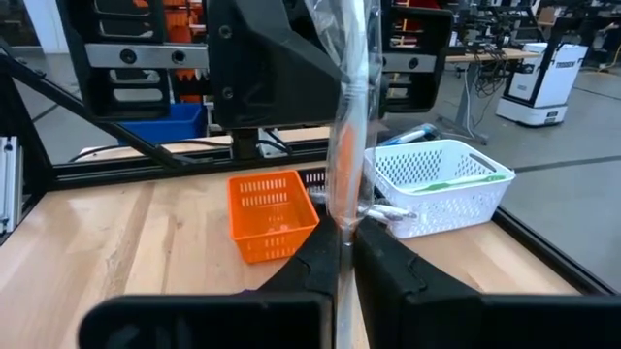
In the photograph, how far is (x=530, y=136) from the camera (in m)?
3.024

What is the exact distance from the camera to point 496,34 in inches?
111.54

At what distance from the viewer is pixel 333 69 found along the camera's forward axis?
0.350 ft

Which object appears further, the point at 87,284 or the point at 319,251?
the point at 87,284

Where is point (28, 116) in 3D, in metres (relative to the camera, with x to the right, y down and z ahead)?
(-0.462, -0.097, 0.506)

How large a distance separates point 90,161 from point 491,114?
388.8 cm

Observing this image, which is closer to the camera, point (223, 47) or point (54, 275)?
point (223, 47)

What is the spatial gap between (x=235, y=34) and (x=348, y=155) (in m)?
0.069

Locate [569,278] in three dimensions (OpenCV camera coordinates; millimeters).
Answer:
(322, 129, 388)

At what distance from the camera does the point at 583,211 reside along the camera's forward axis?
77.29 inches

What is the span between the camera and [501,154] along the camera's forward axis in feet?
8.743

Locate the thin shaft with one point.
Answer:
[346, 254]

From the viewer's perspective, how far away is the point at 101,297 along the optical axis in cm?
36.4

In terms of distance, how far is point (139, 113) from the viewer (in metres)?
0.149

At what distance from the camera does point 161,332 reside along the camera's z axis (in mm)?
35

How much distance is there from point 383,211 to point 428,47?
0.269 m

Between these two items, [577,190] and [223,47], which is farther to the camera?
[577,190]

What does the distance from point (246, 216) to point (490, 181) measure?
1.195ft
